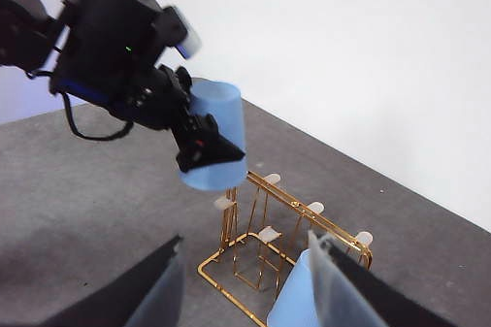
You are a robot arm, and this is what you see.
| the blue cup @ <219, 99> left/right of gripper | Left |
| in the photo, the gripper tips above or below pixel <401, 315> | Above |
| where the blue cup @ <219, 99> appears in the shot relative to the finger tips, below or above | Above |
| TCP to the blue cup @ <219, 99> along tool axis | 0.324m |
